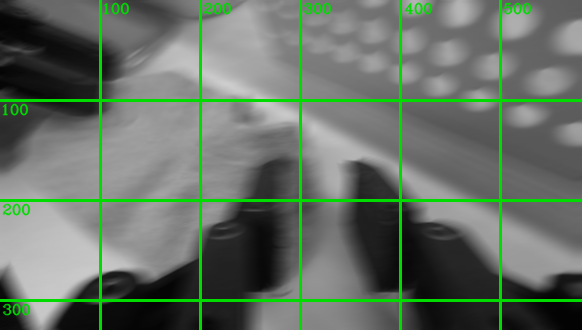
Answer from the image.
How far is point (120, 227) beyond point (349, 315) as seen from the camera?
3.4 cm
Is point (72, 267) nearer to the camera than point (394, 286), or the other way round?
point (394, 286)
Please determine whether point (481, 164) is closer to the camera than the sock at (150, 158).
yes
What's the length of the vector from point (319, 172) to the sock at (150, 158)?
8.2 cm
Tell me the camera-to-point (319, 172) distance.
12.6 cm
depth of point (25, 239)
14.4 cm
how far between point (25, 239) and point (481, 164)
21.0 cm
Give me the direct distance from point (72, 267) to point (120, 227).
2.6 cm
